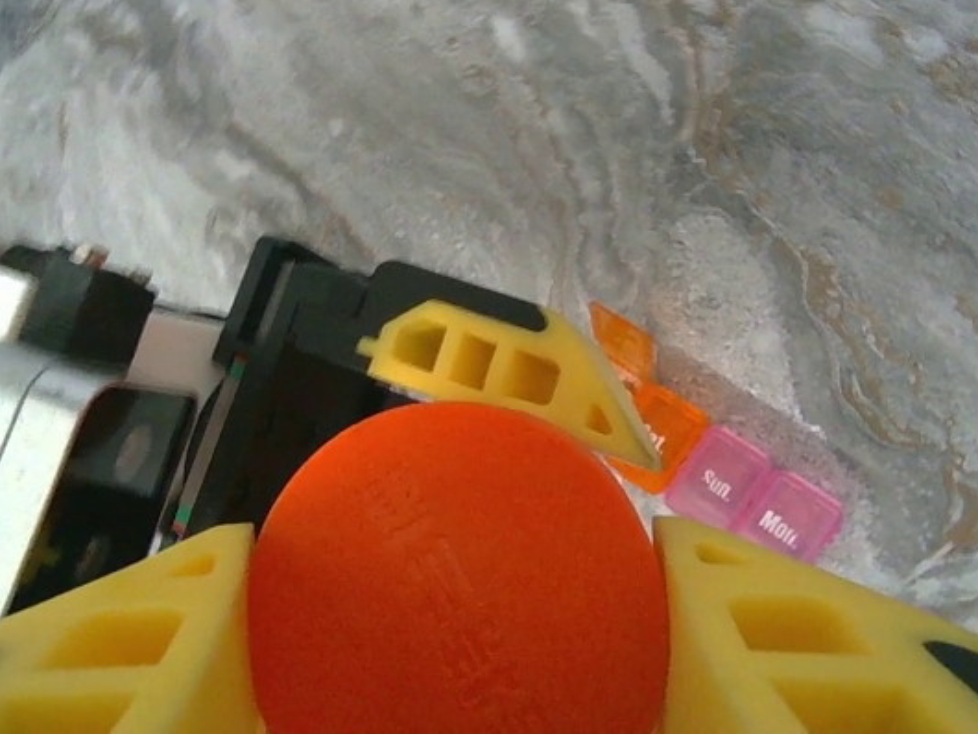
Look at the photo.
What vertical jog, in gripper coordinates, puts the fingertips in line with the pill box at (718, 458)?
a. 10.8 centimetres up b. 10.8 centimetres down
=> b
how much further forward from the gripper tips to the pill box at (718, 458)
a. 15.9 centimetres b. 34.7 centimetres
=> a
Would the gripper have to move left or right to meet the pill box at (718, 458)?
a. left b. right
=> b
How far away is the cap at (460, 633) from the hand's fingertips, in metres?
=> 0.016 metres
